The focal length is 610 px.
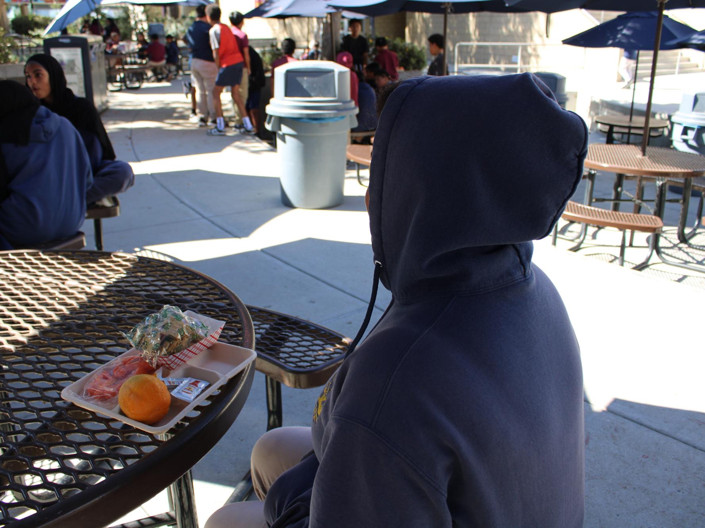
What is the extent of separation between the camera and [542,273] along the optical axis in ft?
4.37

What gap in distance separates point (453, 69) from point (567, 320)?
20506 mm

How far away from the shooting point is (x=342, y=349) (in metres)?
2.35

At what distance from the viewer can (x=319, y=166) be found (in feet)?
20.2

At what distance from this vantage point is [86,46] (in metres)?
10.1

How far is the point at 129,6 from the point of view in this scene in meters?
28.5

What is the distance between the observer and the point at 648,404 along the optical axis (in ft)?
10.1

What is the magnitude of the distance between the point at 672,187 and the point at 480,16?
16877 millimetres

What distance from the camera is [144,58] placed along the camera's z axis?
19.8 metres

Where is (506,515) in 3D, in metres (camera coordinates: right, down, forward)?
(0.26, 0.42, 1.03)

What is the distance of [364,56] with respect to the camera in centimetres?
1091

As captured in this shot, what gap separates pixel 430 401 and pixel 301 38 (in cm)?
2522

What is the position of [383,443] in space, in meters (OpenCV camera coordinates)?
(0.05, 0.27, 0.93)

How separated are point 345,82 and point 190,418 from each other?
5116mm

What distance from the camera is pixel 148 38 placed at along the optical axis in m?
23.8

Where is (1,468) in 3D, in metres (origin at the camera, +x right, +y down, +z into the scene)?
(-0.75, 0.44, 1.31)

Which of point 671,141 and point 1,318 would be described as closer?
point 1,318

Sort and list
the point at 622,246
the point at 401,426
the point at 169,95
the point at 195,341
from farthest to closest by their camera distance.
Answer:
1. the point at 169,95
2. the point at 622,246
3. the point at 195,341
4. the point at 401,426

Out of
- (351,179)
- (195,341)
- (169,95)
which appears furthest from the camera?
(169,95)

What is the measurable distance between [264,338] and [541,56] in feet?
70.1

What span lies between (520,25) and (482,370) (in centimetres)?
2330

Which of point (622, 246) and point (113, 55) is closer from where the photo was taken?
point (622, 246)

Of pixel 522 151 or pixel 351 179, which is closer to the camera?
pixel 522 151
